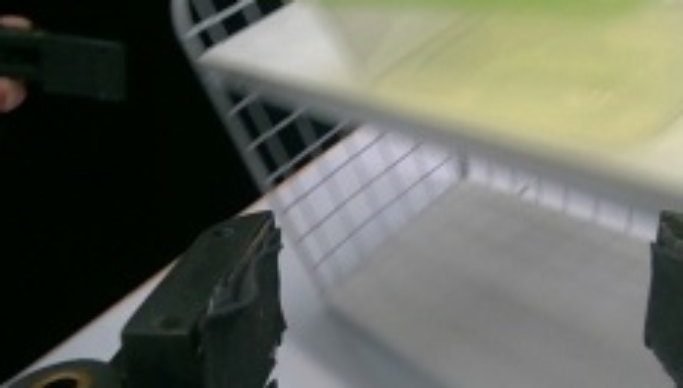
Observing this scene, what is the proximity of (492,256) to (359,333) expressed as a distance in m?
0.10

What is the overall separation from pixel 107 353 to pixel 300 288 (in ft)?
0.53

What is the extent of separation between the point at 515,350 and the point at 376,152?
27.4 cm

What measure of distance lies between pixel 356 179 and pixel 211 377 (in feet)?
1.66

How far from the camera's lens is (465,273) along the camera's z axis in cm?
43.1

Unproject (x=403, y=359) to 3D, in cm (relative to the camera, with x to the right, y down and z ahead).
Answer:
(4.0, 10.4, 39.9)

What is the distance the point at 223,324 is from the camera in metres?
0.07

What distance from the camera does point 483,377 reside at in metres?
0.36

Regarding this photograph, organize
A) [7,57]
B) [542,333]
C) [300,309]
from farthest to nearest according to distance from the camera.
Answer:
1. [300,309]
2. [542,333]
3. [7,57]

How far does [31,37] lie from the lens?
0.29m

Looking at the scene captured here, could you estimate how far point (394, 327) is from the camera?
42.3cm

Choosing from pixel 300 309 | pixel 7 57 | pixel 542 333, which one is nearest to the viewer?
pixel 7 57

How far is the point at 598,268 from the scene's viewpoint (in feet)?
1.27

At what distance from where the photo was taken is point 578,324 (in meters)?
0.36

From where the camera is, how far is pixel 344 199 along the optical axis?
551 mm

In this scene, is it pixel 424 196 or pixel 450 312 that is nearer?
pixel 450 312

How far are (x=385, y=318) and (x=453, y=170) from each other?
15.5 centimetres

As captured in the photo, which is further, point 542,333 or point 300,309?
point 300,309

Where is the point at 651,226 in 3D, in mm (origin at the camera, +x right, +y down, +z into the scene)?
(202, 21, 399)

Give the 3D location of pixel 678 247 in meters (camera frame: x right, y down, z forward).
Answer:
(0.049, 0.008, 0.089)

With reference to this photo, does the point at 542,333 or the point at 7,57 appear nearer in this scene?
the point at 7,57

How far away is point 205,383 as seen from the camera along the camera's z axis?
2.70 inches
